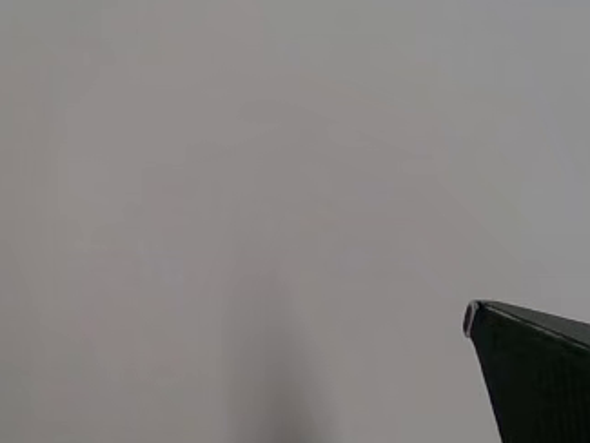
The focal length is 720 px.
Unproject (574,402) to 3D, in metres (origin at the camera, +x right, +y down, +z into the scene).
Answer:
(0.029, 0.019, 0.079)

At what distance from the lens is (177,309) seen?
148mm

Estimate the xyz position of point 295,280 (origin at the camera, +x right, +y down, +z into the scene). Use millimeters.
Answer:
(0, 13, 164)

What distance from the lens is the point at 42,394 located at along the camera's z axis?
12.2cm

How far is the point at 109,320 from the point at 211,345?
2.1 cm

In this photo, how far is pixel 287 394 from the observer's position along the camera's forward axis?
14.3 centimetres

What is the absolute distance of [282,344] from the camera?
15.2cm

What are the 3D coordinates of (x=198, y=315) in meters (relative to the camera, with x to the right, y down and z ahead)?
(-0.020, 0.020, 0.149)

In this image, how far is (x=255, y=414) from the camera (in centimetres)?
13.8

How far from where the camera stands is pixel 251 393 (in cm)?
14.1

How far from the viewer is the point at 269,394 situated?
5.59 inches

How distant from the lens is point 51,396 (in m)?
0.123

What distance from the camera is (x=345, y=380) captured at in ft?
0.492
